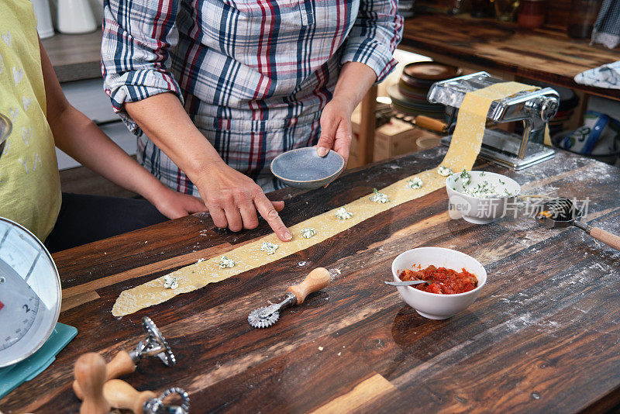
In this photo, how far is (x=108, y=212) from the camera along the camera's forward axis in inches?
62.0

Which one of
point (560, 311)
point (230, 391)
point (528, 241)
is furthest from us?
point (528, 241)

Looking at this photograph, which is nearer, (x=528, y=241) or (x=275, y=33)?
(x=528, y=241)

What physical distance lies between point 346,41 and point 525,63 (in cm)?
91

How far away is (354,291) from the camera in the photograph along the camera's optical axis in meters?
1.07

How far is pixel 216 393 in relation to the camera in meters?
0.82

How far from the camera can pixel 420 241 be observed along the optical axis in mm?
1244

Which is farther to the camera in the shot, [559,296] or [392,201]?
[392,201]

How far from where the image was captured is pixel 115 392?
0.78m

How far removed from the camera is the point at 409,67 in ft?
8.31

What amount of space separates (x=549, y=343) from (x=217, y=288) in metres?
0.63

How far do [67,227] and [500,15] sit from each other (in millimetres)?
2528

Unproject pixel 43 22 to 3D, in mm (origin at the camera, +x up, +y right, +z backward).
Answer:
(909, -1318, -2621)

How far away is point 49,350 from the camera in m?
0.90

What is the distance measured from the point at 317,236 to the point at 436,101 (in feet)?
2.24

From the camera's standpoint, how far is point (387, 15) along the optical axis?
181 cm

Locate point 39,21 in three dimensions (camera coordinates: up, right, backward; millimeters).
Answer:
(908, -1325, -2598)

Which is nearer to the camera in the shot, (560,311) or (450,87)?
(560,311)

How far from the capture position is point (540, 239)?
4.10 feet

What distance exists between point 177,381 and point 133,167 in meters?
0.85

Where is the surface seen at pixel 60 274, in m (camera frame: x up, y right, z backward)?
(-0.14, -0.52, -1.12)

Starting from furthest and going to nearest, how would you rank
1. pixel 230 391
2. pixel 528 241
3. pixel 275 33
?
pixel 275 33 > pixel 528 241 > pixel 230 391

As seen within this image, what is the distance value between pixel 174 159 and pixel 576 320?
100 cm
